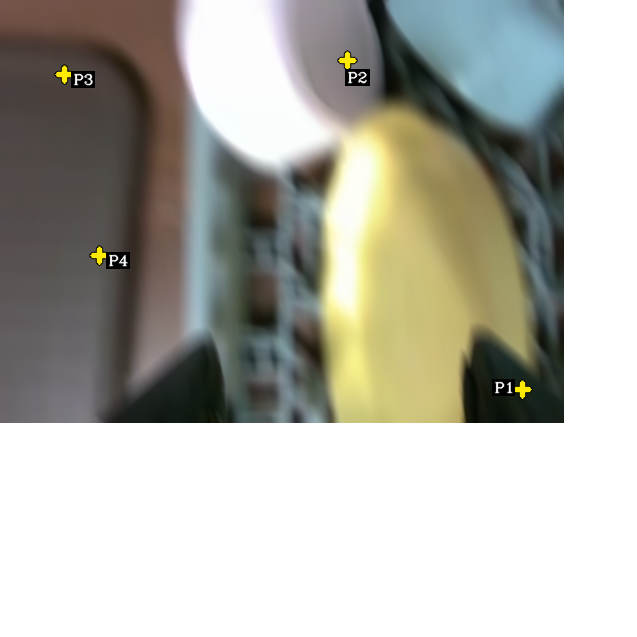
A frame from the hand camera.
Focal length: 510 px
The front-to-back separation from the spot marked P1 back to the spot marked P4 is 282mm.
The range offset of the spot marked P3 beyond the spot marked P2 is 99mm.
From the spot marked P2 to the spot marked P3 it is 207mm.
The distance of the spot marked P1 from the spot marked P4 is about 321mm.
